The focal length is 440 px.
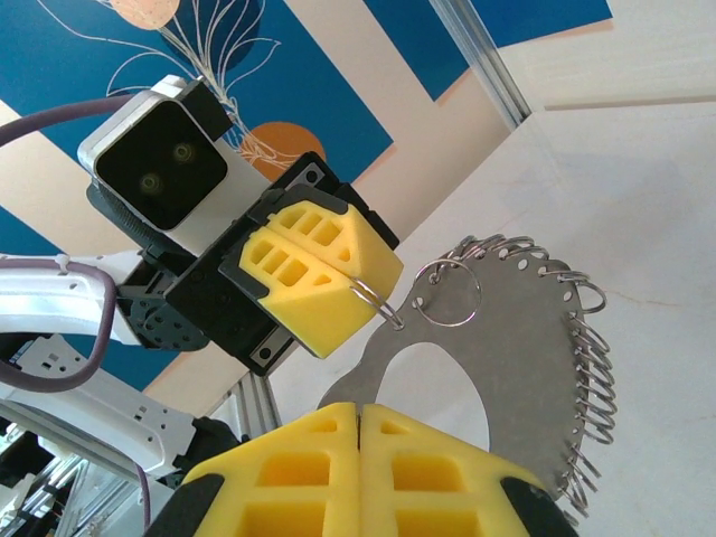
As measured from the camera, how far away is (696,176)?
18.76 inches

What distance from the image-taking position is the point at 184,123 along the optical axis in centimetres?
17.0

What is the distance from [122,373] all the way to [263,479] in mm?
843

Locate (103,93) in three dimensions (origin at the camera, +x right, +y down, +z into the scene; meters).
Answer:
(-0.382, -0.265, 0.660)

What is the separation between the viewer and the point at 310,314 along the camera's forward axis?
0.498 feet

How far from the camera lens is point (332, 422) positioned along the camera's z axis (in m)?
0.082

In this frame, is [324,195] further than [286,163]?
No

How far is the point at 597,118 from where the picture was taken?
2.222 feet

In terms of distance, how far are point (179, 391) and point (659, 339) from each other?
0.769 m

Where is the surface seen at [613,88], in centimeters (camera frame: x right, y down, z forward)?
(39.4, -27.5, 66.6)

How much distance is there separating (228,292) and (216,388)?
0.726m

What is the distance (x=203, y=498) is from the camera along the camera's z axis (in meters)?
0.058

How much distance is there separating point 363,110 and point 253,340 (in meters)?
0.665

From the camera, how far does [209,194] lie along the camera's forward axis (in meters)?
0.191

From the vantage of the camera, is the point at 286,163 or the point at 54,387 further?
the point at 286,163

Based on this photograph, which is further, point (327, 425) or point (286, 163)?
point (286, 163)

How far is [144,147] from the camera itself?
0.164 m

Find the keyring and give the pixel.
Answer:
(526, 369)
